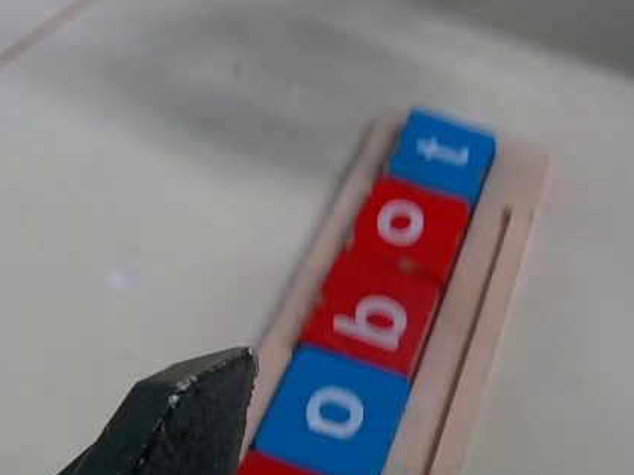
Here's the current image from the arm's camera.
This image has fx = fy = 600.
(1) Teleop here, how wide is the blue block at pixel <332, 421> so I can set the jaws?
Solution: approximately 1.2 inches
